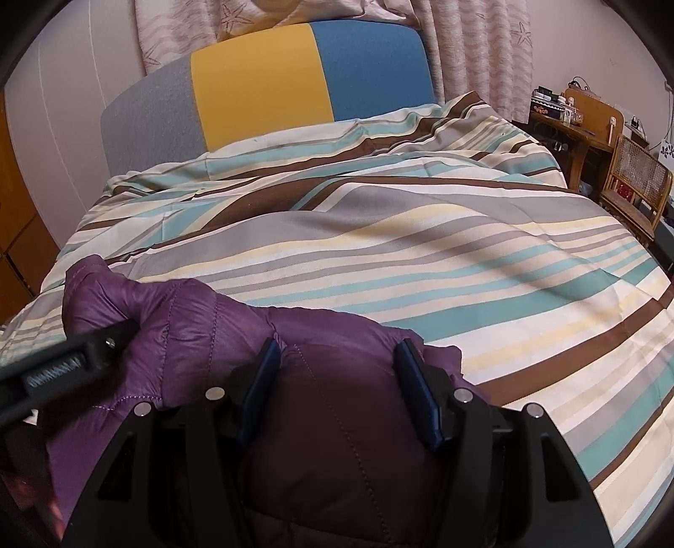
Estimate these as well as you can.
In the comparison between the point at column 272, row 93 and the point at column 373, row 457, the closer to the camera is the point at column 373, row 457.
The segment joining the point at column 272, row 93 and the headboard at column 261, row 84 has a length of 0.044 metres.
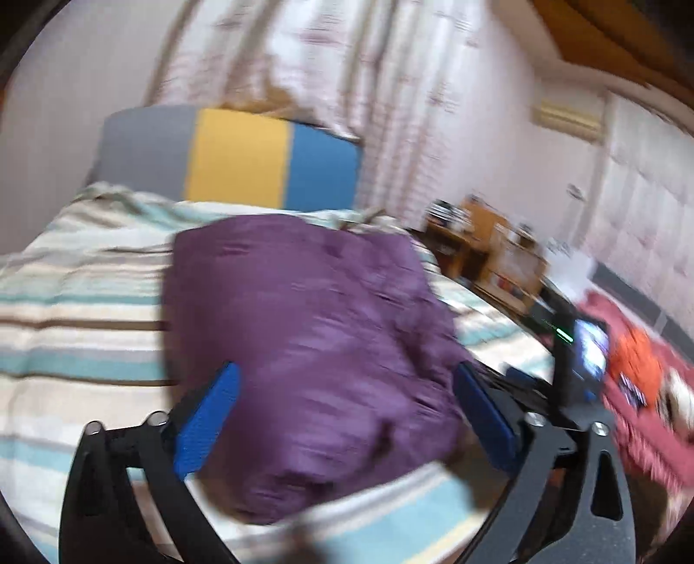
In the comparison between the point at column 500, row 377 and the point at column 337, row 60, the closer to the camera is the point at column 500, row 377.
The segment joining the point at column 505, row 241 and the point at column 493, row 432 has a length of 1.915 metres.
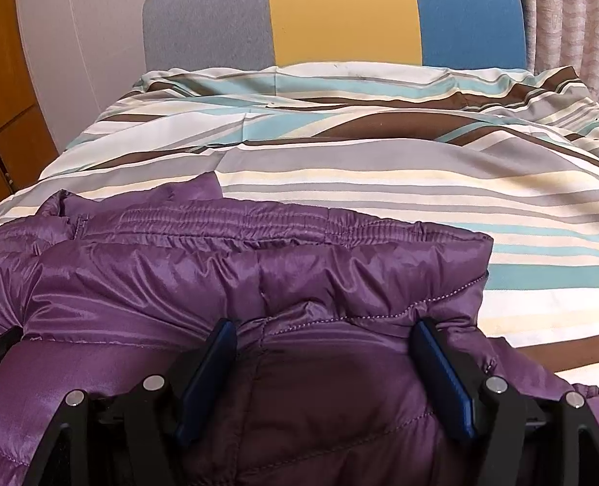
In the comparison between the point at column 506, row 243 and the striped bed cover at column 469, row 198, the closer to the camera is the point at column 506, row 243.
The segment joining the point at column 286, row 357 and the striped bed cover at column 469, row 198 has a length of 0.164 metres.
